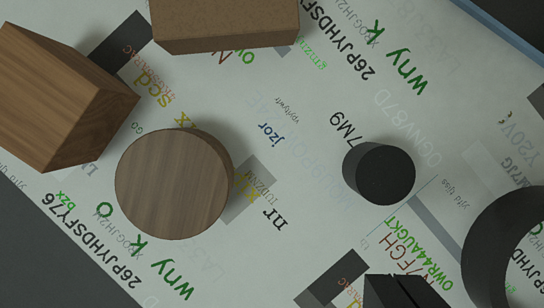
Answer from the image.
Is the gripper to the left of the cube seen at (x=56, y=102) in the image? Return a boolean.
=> False
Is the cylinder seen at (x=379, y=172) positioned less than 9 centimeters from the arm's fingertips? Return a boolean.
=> True
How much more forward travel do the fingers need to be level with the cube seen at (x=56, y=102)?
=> About 0.037 meters
